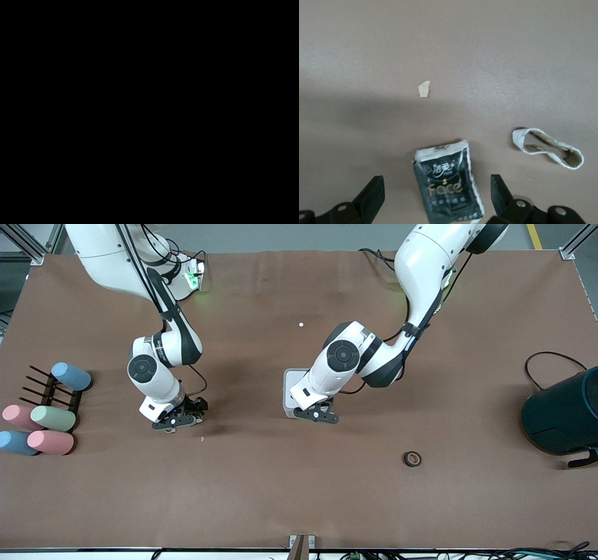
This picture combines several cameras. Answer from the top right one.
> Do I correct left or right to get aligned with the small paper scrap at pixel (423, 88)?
left
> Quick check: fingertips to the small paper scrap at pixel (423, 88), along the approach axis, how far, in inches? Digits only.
1.3
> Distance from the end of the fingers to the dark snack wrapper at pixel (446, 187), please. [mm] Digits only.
11
